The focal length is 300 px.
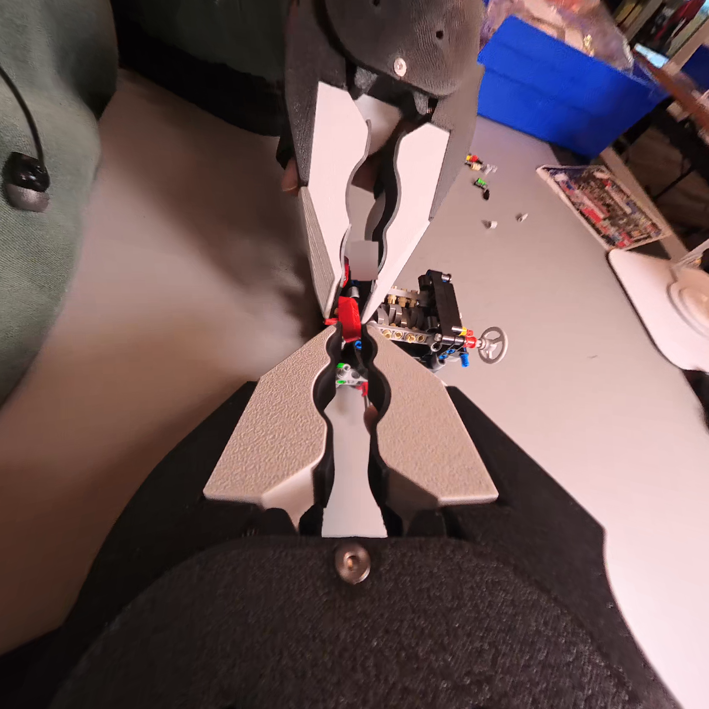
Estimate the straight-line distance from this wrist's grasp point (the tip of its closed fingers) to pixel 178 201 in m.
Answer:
0.178

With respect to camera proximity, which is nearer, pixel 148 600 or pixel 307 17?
pixel 148 600

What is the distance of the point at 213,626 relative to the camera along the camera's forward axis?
0.043m

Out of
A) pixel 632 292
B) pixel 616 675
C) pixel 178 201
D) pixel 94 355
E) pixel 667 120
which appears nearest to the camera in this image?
pixel 616 675

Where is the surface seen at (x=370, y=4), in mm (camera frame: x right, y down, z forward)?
(7, -140, 119)

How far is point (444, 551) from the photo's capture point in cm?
5.1

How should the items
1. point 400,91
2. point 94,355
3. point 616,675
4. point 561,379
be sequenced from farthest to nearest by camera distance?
point 561,379 > point 94,355 > point 400,91 > point 616,675

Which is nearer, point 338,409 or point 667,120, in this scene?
point 338,409

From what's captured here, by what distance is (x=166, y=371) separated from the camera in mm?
167

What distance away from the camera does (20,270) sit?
13.8cm

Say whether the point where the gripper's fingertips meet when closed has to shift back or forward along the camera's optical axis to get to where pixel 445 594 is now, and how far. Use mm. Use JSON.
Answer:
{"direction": "back", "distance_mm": 107}

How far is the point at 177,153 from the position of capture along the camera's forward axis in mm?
242

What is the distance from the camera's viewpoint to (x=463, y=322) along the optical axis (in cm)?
25.3

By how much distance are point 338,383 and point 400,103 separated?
0.147 m

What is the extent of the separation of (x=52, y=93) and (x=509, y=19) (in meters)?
0.477

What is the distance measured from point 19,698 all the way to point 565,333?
0.356 meters

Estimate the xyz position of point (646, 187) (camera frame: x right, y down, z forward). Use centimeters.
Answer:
(236.4, -135.2, 241.2)

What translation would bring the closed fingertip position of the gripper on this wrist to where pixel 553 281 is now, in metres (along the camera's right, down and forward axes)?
(0.214, -0.064, 0.167)

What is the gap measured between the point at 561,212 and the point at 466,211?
16.5cm

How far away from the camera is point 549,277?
320mm

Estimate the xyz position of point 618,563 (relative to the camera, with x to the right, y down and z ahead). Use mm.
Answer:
(175, 138, 197)

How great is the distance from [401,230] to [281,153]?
0.250ft

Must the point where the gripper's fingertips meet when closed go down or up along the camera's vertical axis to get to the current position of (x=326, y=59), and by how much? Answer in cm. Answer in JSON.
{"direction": "up", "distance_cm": 10.8}

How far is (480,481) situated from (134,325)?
0.636 ft

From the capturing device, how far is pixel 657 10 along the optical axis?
3.700 meters

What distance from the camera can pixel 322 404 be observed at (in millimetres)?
102

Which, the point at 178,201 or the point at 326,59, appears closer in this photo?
the point at 326,59
